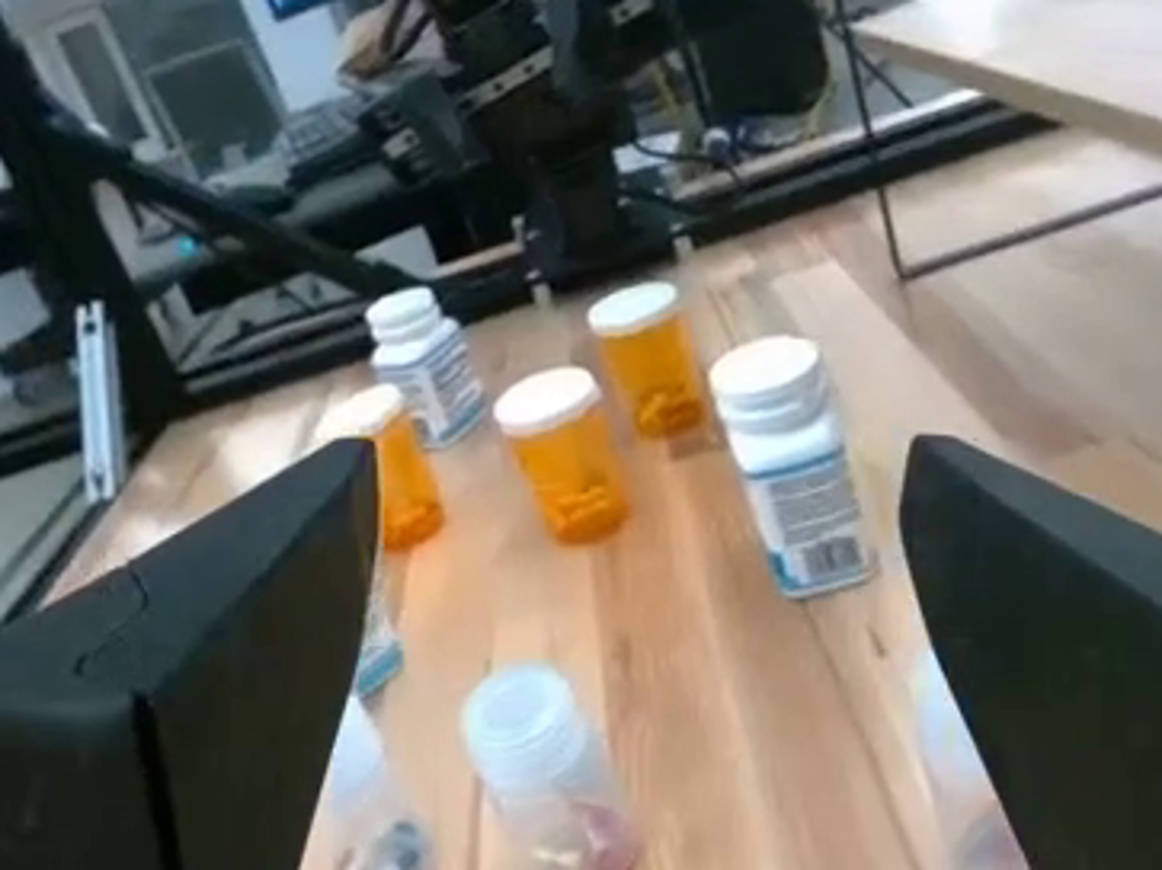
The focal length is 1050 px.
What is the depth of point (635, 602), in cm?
40.5
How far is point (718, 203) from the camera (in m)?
0.771
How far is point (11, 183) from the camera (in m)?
0.738
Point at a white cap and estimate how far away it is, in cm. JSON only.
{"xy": [555, 395], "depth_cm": 44.2}
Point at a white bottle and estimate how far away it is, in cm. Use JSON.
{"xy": [769, 382], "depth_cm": 34.9}
